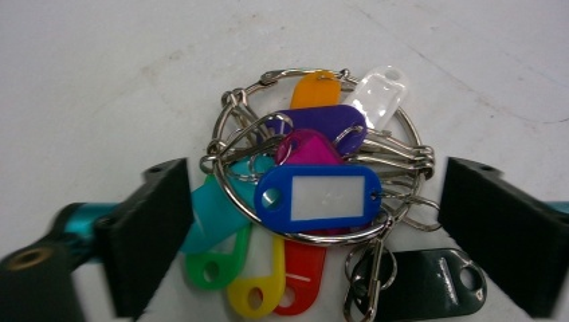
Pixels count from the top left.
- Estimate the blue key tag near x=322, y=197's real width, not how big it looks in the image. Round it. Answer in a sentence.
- Edge to edge, the blue key tag near x=322, y=197 spans 2 cm.
